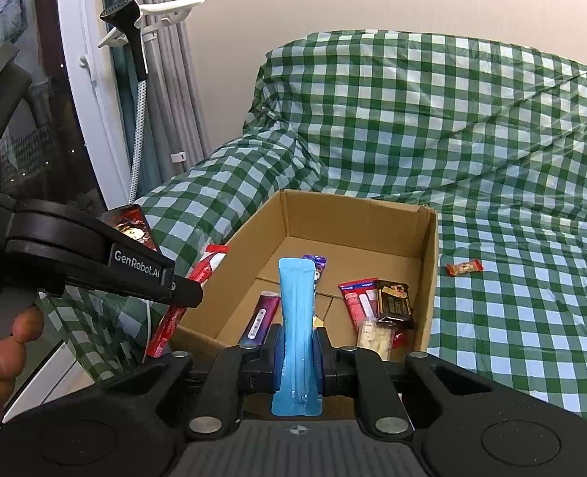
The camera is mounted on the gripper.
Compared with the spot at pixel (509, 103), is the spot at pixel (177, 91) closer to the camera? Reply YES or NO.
NO
